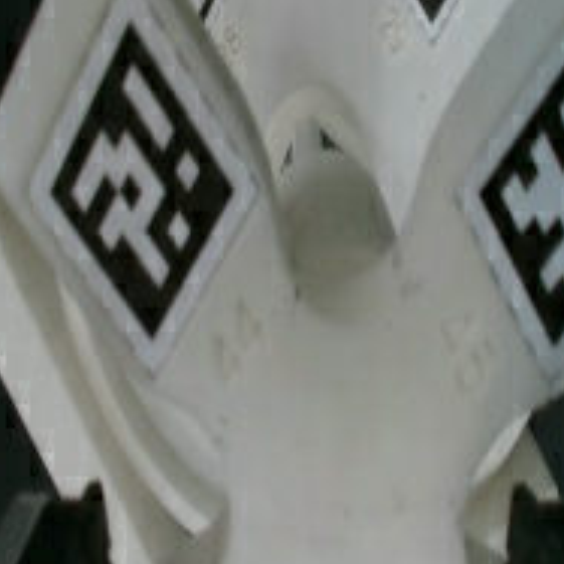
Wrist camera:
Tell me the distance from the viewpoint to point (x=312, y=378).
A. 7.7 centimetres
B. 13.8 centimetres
A
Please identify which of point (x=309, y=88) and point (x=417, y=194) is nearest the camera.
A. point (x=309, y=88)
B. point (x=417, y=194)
B
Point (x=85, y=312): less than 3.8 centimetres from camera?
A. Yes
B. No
B
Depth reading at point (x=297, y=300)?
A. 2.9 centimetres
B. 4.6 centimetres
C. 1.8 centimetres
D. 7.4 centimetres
D
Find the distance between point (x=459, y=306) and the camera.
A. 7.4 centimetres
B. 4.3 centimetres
A
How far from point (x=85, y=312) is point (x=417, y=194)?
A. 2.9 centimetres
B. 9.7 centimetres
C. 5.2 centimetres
C
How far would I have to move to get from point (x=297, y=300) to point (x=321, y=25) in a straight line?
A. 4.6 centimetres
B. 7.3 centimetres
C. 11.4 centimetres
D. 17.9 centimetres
C
